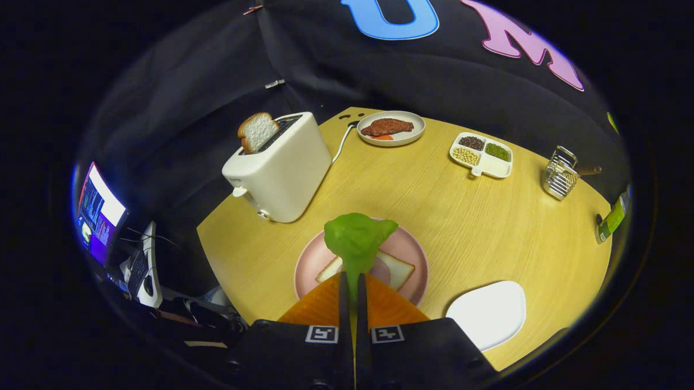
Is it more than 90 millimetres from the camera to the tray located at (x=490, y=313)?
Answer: yes
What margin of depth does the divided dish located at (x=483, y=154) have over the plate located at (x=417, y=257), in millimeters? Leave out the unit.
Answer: 101
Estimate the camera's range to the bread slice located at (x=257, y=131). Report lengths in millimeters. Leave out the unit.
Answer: 329
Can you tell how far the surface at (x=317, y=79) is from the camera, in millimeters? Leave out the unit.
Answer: 742
